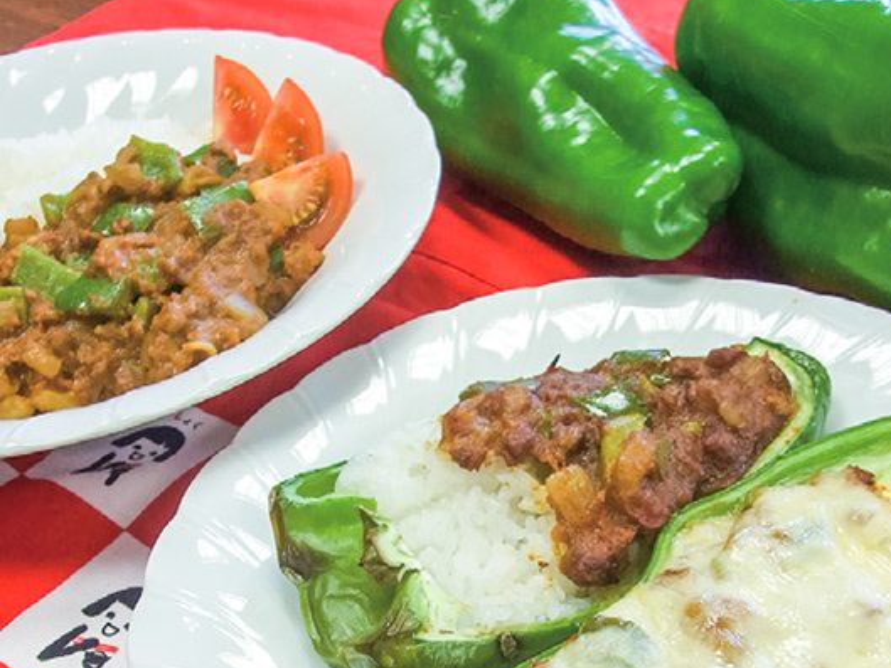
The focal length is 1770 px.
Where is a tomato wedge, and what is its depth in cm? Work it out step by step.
Position in the image: (312, 194)
Edge pixels: (250, 190), (351, 196)
Apparent size = sqrt((351 - 250)^2 + (196 - 190)^2) = 101 px
True size ≈ 3.2 cm
Distance from the camera = focal length * true size / apparent size = 1770 * 3.2 / 101 = 56.1 cm
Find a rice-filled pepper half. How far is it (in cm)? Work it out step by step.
Position in the image: (522, 507)
Edge pixels: (305, 613), (821, 365)
Apparent size = sqrt((821 - 305)^2 + (613 - 365)^2) = 573 px
True size ≈ 14.4 cm
Distance from the camera = focal length * true size / apparent size = 1770 * 14.4 / 573 = 44.5 cm
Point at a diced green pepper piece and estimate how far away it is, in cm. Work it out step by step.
Position in the image: (96, 296)
Edge pixels: (54, 296), (132, 296)
Apparent size = 132 - 54 = 78 px
True size ≈ 2.3 cm
Distance from the camera = focal length * true size / apparent size = 1770 * 2.3 / 78 = 52.2 cm
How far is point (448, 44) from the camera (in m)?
0.640
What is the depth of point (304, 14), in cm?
73.1
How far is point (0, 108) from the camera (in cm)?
62.4
